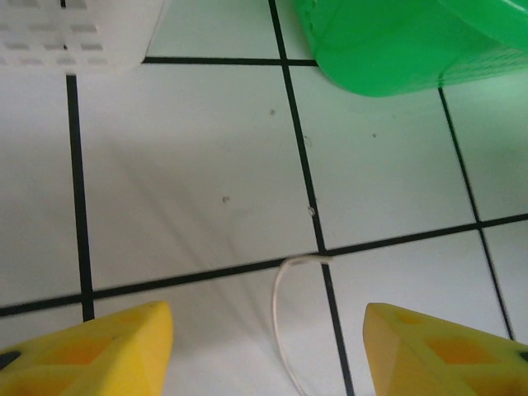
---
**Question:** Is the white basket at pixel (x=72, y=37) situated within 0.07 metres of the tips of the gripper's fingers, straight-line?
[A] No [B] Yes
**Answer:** A

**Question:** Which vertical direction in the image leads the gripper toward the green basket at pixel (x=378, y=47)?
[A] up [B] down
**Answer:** A

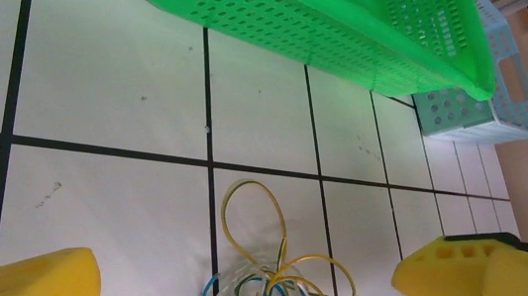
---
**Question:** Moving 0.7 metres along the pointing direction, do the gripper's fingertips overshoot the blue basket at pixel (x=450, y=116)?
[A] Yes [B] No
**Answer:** A

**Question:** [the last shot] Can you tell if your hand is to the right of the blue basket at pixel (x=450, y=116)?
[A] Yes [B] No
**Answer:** B

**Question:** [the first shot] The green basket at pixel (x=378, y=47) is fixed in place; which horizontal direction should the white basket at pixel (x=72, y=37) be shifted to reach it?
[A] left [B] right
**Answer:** B

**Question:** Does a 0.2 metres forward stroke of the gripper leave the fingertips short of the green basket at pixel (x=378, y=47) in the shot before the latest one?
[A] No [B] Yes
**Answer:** A

